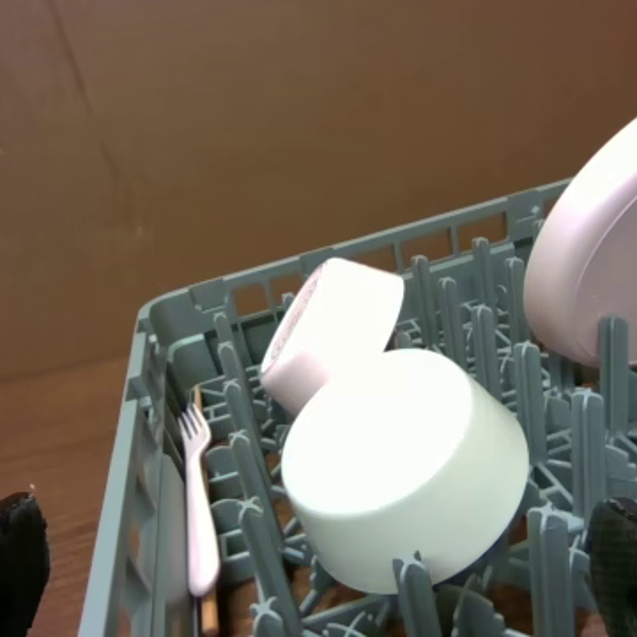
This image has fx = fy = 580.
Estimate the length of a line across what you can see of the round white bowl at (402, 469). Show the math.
Actual size: about 10.4 cm
Edges: (347, 376), (466, 568)
Apparent size = sqrt((466 - 347)^2 + (568 - 376)^2) = 226 px
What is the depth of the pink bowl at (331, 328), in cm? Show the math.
Actual size: about 10.4 cm
Edges: (283, 407), (375, 269)
Apparent size = sqrt((375 - 283)^2 + (407 - 269)^2) = 166 px
Depth = focal length * actual size / apparent size = 580 * 10.4 / 166 = 36.3 cm
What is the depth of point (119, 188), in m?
0.57
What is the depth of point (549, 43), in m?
0.55
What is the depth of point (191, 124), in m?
0.55
